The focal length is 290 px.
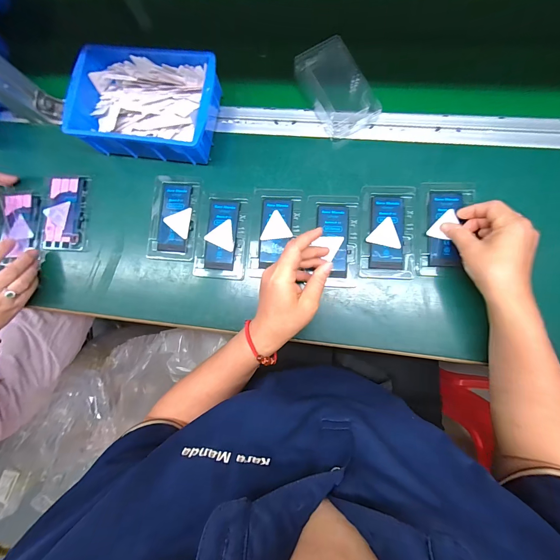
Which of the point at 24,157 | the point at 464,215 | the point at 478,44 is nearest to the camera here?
the point at 464,215

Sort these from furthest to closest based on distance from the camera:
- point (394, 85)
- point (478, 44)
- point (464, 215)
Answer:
point (394, 85)
point (478, 44)
point (464, 215)

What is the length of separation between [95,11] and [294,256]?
69.5cm

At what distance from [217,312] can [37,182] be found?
1.165 feet

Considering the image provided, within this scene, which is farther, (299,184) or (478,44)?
(478,44)

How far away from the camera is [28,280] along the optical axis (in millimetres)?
432

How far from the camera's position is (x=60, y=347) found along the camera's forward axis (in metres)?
0.677

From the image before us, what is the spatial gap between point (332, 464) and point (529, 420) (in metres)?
0.242

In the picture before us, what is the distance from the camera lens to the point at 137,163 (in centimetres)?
44.9

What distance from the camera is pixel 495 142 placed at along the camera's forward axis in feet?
1.383

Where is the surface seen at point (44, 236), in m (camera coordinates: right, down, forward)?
(-0.367, -0.068, 0.456)

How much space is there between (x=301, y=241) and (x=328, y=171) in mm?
158

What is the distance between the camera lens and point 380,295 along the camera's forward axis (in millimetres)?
403

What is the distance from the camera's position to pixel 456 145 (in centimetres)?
42.5

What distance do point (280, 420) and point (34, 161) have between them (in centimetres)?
55.6

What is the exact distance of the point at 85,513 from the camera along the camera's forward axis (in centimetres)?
19.9

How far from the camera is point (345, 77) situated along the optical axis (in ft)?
1.418

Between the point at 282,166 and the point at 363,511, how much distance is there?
0.407 metres

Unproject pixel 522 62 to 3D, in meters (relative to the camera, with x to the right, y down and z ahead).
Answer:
(0.708, -0.635, 0.855)

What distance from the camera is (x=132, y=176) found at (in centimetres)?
44.7

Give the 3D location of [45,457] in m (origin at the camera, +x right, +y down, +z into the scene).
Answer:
(-0.540, 0.409, 0.673)

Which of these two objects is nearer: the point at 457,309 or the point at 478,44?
the point at 457,309

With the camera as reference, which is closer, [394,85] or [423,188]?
[423,188]
